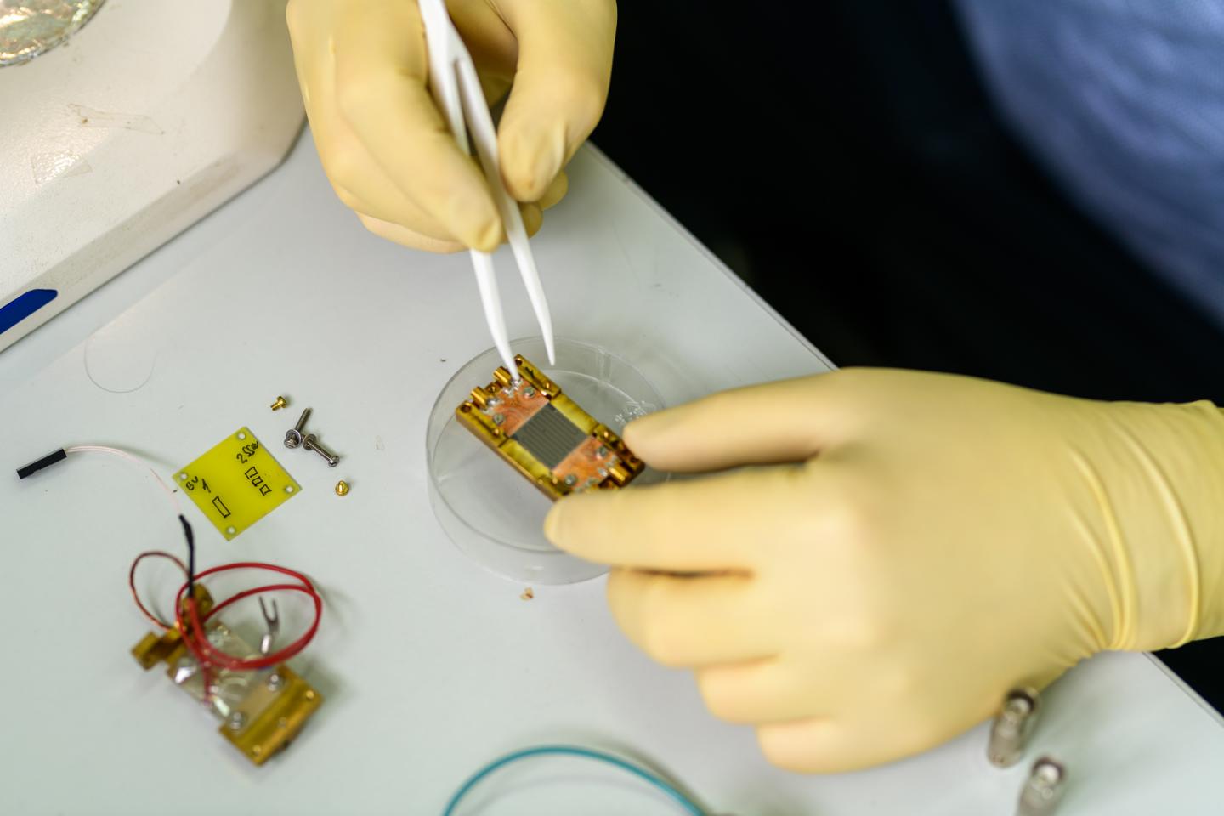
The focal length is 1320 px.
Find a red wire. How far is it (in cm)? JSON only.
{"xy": [199, 621], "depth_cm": 30.6}
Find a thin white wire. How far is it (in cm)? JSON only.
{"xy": [131, 460], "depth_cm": 33.5}
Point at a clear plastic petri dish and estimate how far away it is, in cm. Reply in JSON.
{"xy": [505, 492], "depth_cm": 32.9}
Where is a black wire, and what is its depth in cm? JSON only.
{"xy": [189, 557], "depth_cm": 31.7}
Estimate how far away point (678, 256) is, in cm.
36.6
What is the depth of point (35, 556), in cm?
32.2
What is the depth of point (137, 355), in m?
0.35
